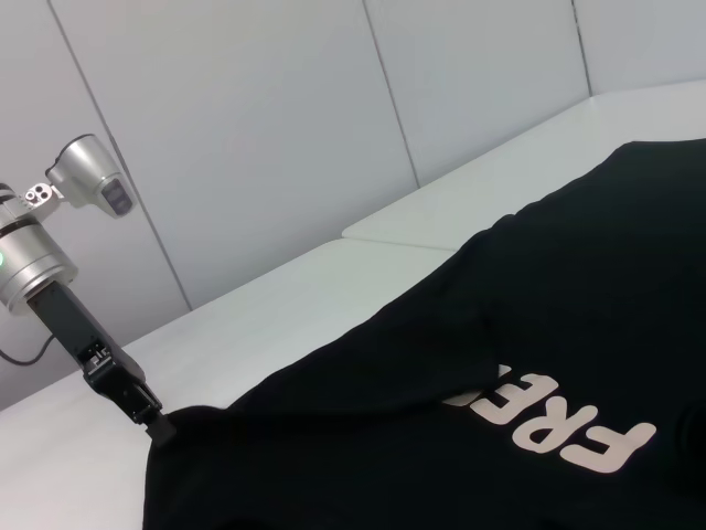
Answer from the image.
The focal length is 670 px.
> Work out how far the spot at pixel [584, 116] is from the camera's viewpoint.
Approx. 111.3 centimeters
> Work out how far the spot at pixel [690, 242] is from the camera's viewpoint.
Approx. 56.2 centimeters
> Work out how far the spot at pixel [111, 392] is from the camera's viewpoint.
Approx. 48.9 centimeters
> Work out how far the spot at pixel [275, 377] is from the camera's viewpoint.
Approx. 56.0 centimeters
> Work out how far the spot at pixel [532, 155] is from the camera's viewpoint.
Approx. 99.8 centimeters
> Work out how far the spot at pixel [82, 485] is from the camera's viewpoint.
Approx. 53.3 centimeters
